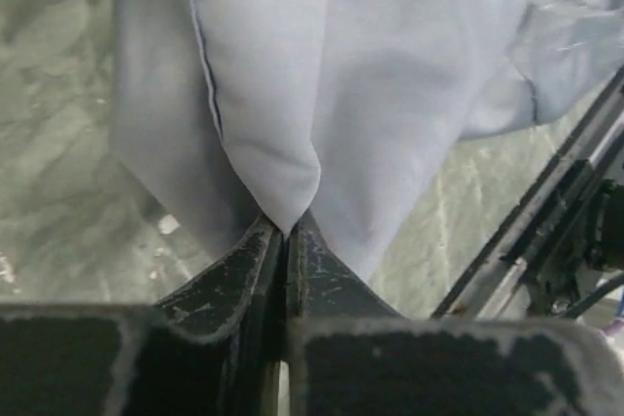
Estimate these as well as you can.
the fabric located at (x=348, y=2) depth along approach from the gripper tips (cm): 10.1
the fabric located at (x=348, y=2) sideways correction (cm): 1.2 to the right
